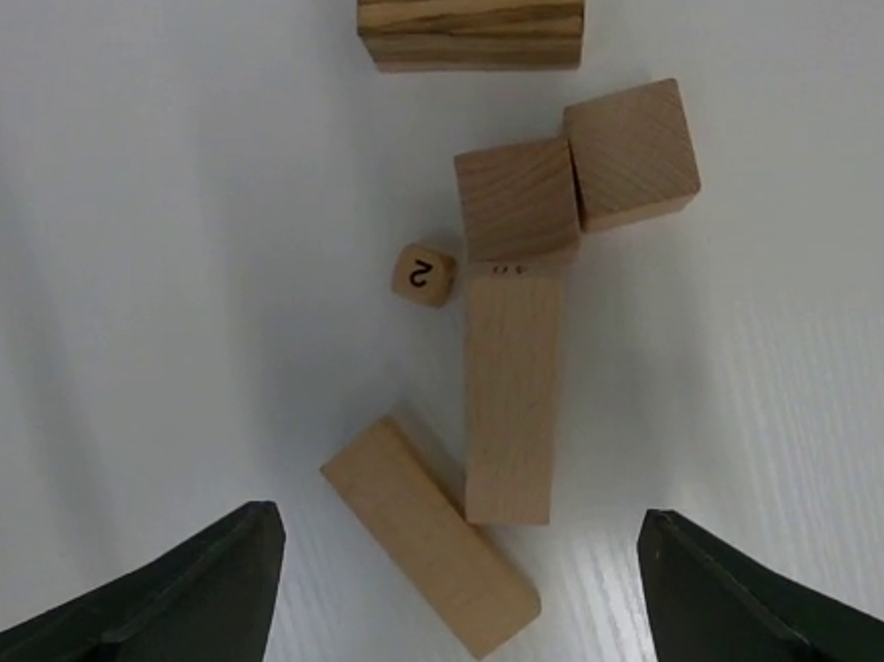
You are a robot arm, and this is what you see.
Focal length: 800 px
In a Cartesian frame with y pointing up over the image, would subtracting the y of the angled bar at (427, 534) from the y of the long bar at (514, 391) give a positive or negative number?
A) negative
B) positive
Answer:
B
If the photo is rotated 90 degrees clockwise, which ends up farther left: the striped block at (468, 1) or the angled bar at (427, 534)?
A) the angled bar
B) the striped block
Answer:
A
